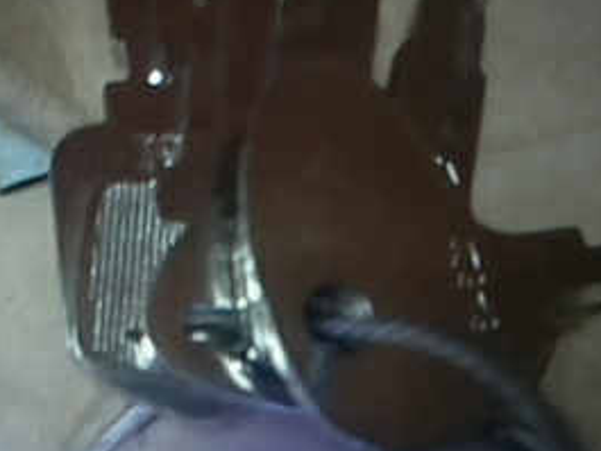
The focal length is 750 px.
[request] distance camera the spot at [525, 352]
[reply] Depth: 71 mm.
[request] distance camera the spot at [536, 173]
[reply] Depth: 79 mm.
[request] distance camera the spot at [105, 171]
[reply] Depth: 64 mm.
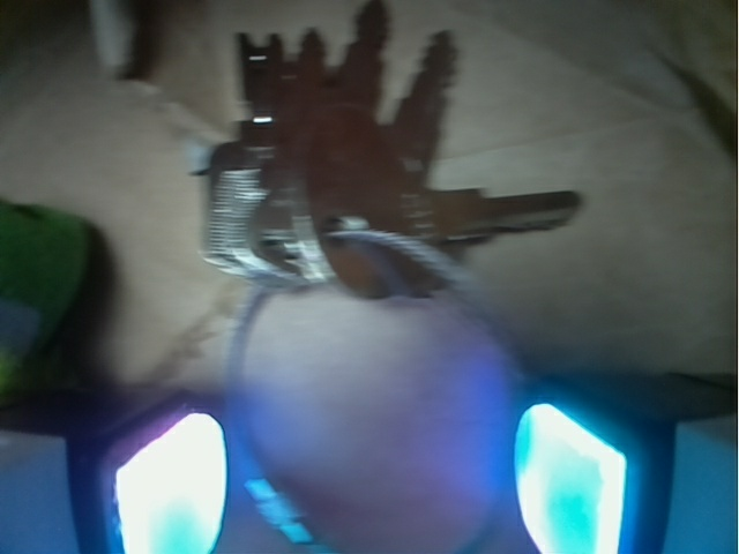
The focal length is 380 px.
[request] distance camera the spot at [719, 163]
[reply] Depth: 65 mm.
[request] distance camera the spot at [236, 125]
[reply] Depth: 70 mm.
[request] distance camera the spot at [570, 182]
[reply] Depth: 68 mm.
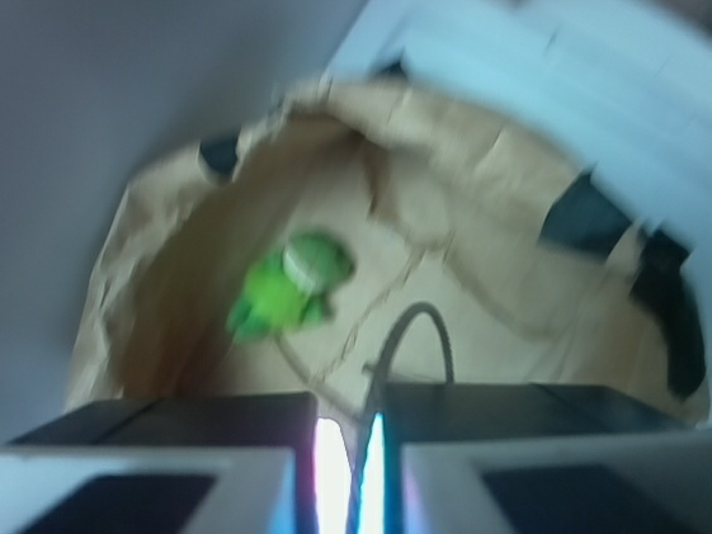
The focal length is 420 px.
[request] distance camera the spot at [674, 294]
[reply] Depth: 106 mm.
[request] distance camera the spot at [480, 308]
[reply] Depth: 231 mm.
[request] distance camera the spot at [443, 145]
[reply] Depth: 133 mm.
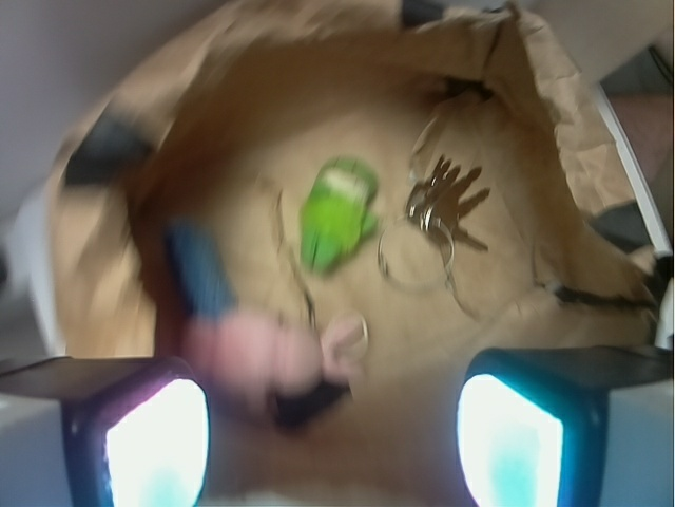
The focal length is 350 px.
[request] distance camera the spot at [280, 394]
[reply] Depth: 188 mm.
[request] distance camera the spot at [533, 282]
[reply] Depth: 233 mm.
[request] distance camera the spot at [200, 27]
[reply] Depth: 143 mm.
